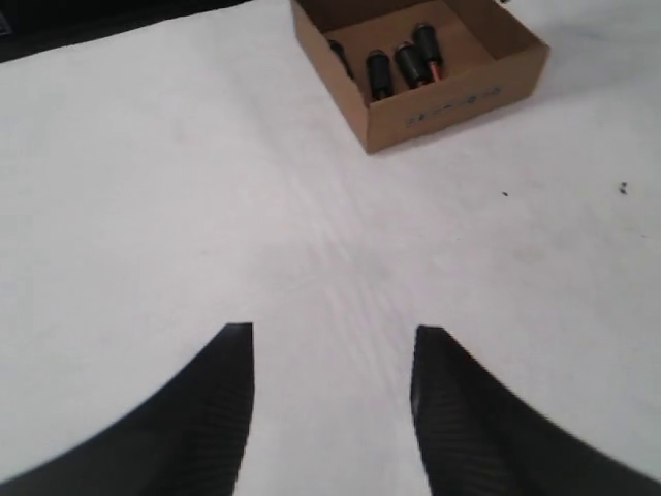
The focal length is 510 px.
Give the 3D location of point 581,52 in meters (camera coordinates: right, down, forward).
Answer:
(0.265, -0.184, 0.544)

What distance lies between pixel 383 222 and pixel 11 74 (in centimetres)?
40.5

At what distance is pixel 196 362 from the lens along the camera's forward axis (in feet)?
0.312

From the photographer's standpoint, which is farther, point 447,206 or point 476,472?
point 447,206

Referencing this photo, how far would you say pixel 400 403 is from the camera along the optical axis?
0.327 meters

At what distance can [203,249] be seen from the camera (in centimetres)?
39.5

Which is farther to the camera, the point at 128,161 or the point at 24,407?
the point at 128,161

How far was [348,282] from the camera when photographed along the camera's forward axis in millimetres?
379

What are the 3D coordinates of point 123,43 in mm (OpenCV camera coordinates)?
(-220, -193, 546)

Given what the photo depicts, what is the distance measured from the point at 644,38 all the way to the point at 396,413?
0.498 metres

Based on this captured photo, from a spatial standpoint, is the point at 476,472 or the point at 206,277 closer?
the point at 476,472

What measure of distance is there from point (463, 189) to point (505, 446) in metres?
0.379

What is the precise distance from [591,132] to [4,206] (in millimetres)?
511

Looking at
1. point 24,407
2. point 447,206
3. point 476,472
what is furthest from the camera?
point 447,206

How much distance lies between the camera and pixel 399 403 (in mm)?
327

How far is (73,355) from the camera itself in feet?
1.132

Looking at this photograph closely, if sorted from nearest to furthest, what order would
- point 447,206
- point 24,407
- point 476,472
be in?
point 476,472 < point 24,407 < point 447,206

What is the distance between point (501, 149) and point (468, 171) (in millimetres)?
43

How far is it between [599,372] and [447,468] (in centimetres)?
29.8

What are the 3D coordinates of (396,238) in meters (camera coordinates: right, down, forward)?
(0.051, 0.010, 0.402)

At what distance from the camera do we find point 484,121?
0.482 m

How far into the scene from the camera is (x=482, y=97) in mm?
459

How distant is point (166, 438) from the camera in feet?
0.233
